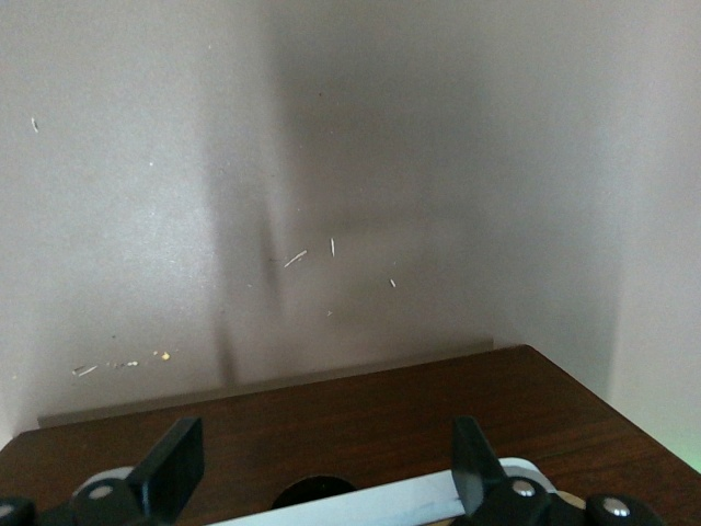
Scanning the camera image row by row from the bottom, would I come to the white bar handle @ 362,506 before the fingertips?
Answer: Yes
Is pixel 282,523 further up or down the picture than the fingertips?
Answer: Down
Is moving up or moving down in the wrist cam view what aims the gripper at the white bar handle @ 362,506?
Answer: down
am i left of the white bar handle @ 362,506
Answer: Yes
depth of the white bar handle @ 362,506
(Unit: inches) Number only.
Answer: 6.2
